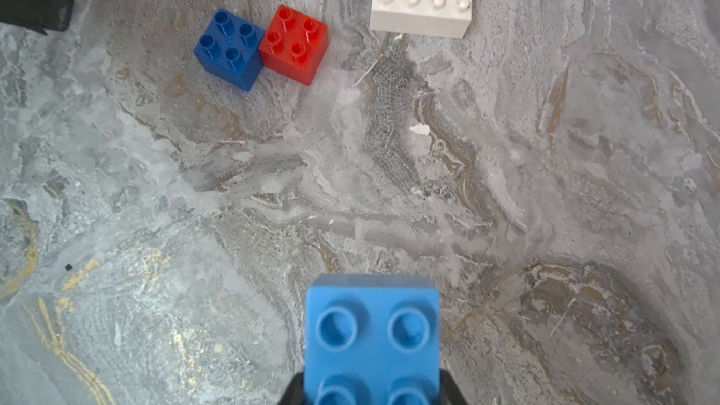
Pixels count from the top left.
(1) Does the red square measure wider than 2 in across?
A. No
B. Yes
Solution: A
